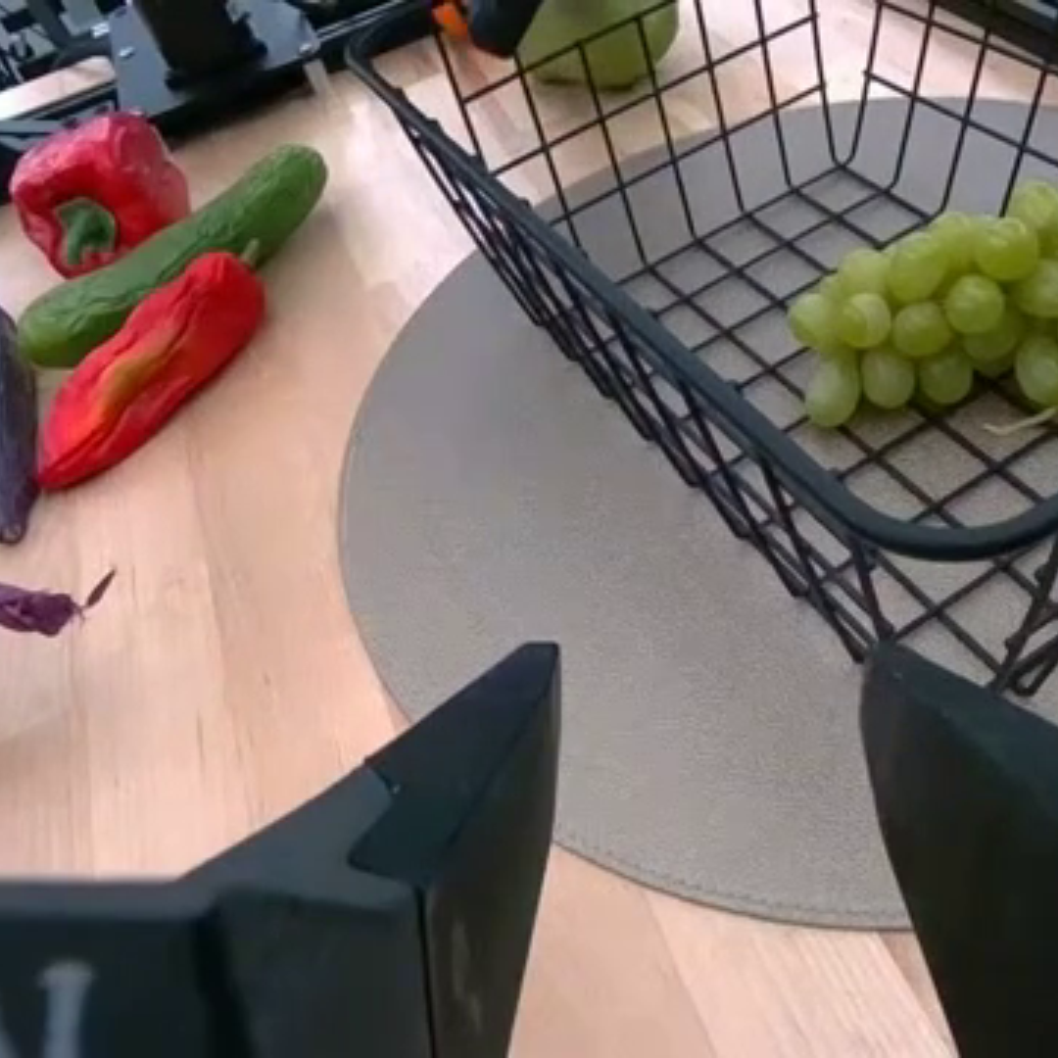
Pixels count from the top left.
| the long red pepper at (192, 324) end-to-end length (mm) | 117 |
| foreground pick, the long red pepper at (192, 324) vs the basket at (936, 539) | basket |
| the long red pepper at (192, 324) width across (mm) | 38 |
